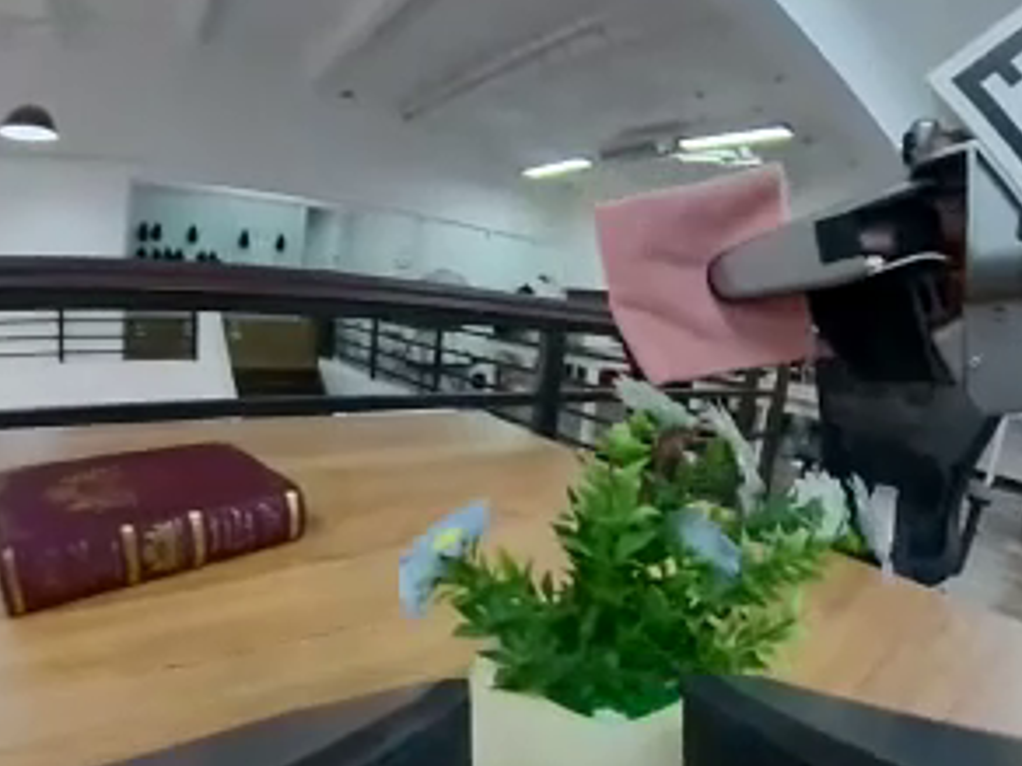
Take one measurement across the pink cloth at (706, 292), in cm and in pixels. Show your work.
Actual size ≈ 9.5 cm
Edge pixels: (686, 188), (723, 373)
Apparent size = √((723 - 686)² + (373 - 188)²) = 189 px
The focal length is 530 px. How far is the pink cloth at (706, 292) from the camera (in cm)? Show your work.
Distance = focal length · actual size / apparent size = 530 · 9.5 / 189 = 26.6 cm
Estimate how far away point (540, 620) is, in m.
0.17
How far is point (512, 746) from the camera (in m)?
0.16
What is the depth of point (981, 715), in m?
0.27
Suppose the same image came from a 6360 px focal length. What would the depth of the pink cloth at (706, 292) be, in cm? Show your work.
Distance = focal length · actual size / apparent size = 6360 · 9.5 / 189 = 319.7 cm
